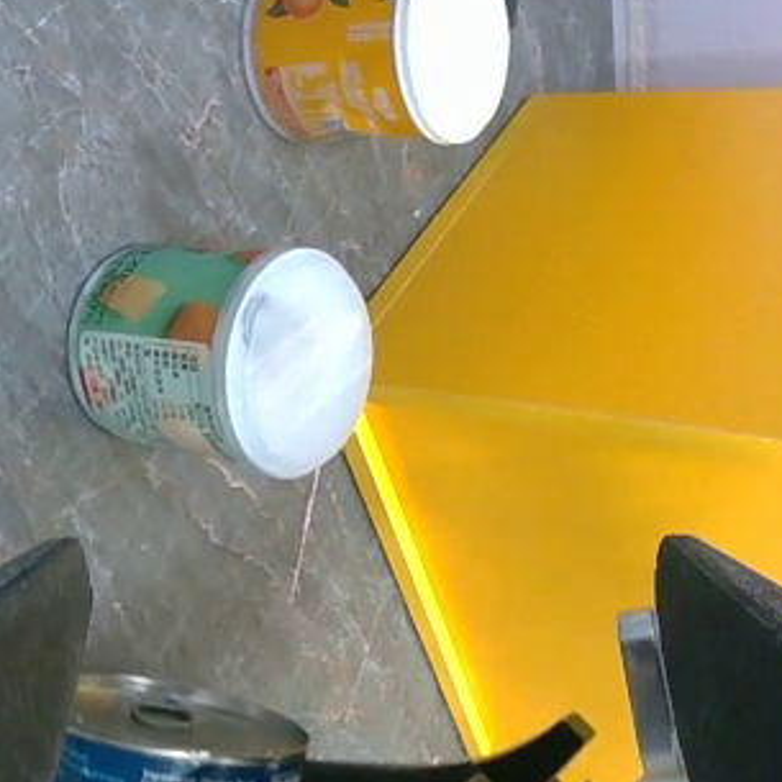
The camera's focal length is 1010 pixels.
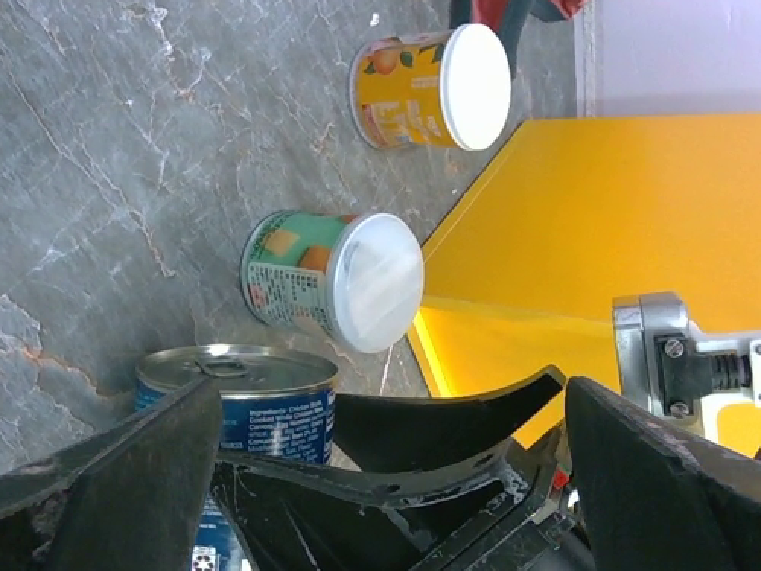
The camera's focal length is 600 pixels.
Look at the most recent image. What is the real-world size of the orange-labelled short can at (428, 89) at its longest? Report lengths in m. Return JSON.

{"estimate_m": 0.095}

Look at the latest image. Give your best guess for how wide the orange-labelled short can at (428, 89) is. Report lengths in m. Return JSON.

{"estimate_m": 0.058}

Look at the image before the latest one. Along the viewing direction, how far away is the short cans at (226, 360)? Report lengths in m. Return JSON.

{"estimate_m": 0.270}

